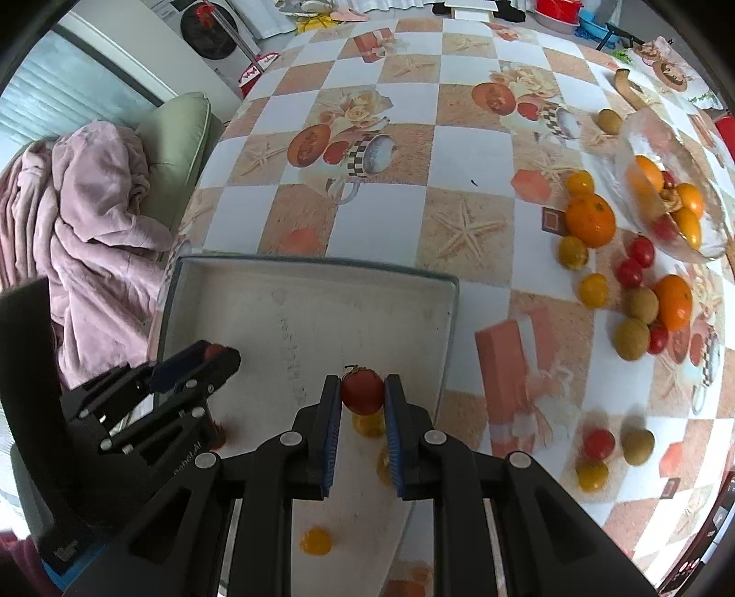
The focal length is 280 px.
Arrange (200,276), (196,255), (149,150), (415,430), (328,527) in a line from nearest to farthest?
1. (415,430)
2. (328,527)
3. (196,255)
4. (200,276)
5. (149,150)

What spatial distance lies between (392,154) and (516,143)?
0.101m

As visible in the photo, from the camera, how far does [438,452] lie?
7.0cm

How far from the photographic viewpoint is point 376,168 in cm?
19.6

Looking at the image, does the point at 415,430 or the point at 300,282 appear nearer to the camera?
the point at 415,430

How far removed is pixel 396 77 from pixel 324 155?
0.124 m

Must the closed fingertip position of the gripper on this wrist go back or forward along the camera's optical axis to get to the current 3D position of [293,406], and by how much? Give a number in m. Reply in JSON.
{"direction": "forward", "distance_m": 0.050}

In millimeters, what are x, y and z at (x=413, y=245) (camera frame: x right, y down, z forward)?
(34, -44, 178)

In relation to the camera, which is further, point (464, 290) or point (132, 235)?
point (132, 235)

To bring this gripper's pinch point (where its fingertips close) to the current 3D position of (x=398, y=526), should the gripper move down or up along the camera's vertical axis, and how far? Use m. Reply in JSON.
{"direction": "down", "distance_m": 0.103}

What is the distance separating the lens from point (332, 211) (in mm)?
200

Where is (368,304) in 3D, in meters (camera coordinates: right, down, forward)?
(0.005, -0.006, 0.176)

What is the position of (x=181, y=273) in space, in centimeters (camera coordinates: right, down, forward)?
(-14.7, -3.4, 19.8)

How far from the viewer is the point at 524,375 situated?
145mm

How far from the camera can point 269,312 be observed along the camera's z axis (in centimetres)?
19.5

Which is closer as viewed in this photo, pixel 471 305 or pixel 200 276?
pixel 471 305

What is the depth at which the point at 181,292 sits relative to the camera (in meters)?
0.200

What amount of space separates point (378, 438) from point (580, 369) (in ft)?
0.442

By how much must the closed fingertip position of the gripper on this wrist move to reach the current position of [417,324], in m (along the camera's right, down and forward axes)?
(0.033, -0.030, 0.037)

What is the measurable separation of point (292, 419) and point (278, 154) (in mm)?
227

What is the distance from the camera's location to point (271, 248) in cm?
21.1

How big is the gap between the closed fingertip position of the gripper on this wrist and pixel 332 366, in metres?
0.050

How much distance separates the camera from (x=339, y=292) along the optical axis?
18.3 centimetres

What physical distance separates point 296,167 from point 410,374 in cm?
19.3

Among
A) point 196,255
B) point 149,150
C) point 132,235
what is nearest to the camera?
point 196,255

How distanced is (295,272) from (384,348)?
2.99 inches

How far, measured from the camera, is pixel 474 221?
0.553ft
